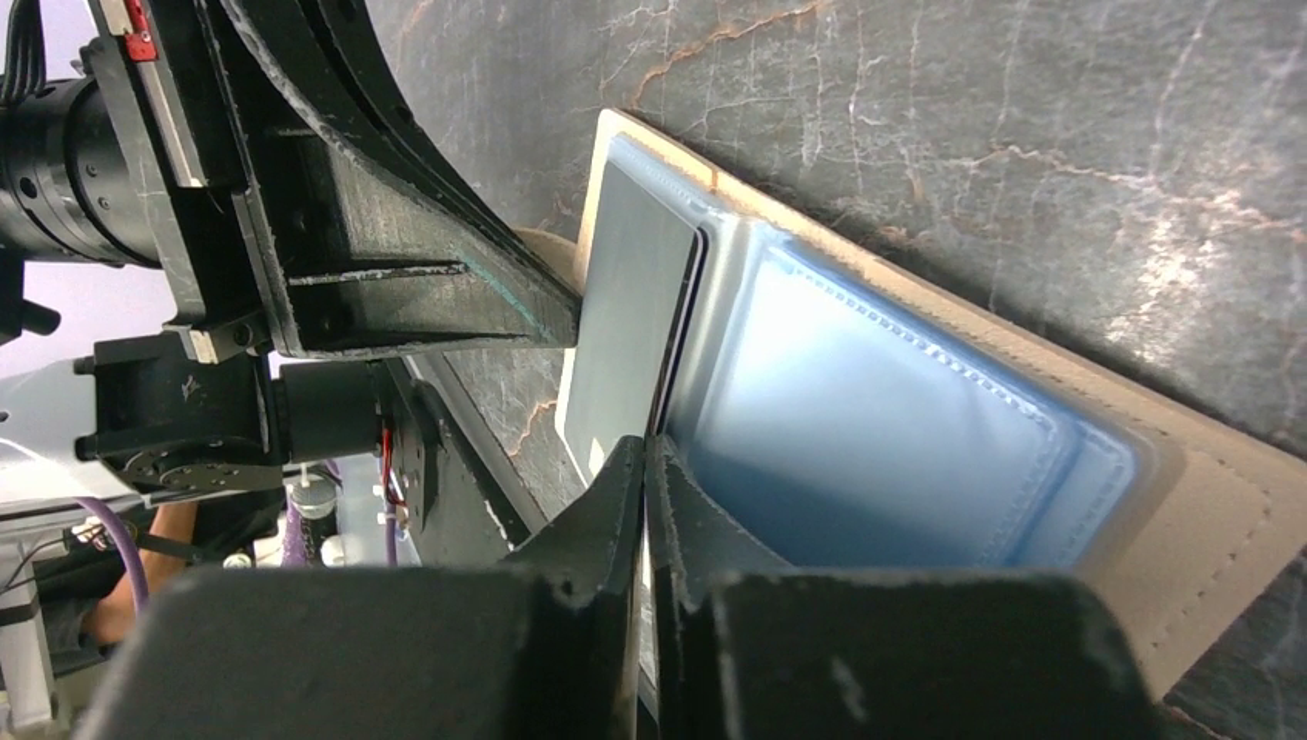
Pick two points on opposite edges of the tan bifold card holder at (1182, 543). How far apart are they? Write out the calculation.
Actual span: about 15.4 cm
Edge pixels: (574, 280), (1235, 619)
Apparent span = sqrt((1235 - 574)^2 + (619 - 280)^2) = 743 px
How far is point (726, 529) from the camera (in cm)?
9.0
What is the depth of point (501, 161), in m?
0.250
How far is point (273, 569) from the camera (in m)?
0.034
